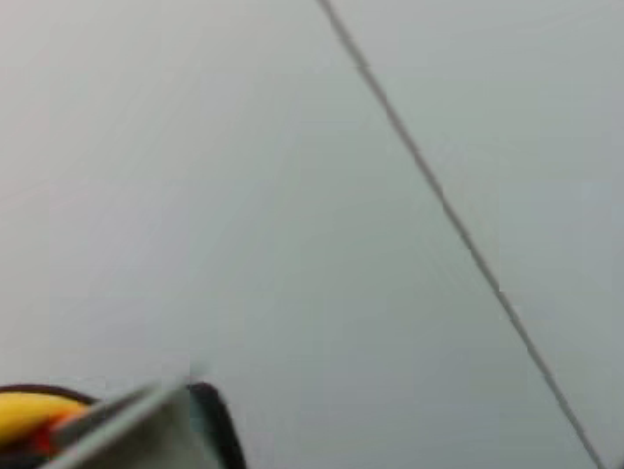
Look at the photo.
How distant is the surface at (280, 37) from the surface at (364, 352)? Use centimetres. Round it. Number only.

16

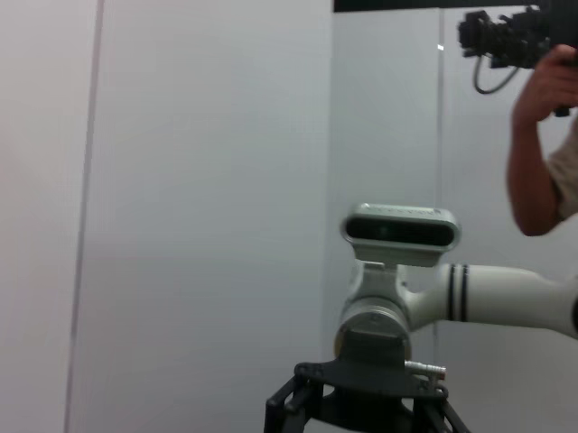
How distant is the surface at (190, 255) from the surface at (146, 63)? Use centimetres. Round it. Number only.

32

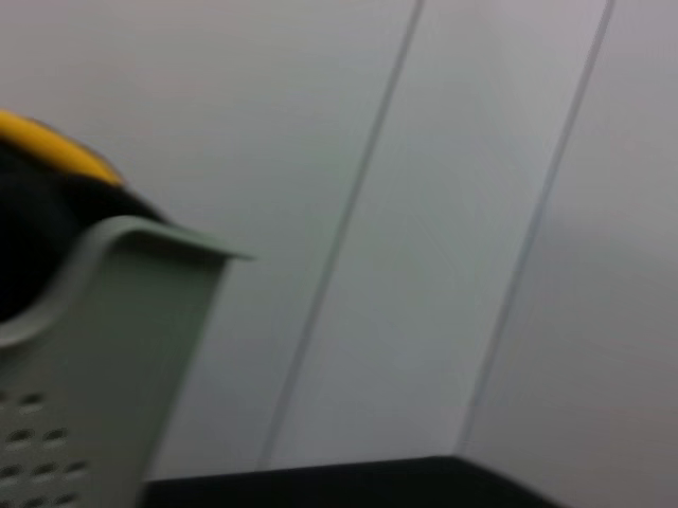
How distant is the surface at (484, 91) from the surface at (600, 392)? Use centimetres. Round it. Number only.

37

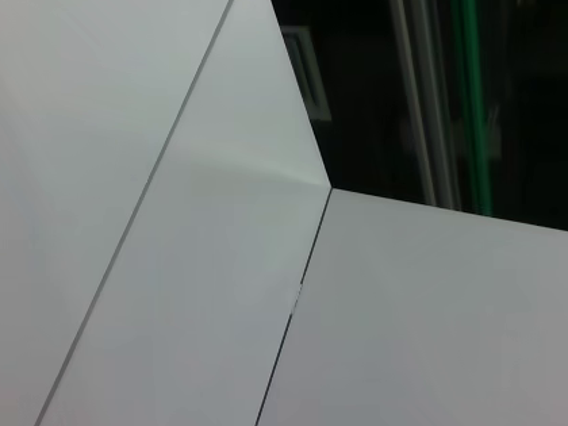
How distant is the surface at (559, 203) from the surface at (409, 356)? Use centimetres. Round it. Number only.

310

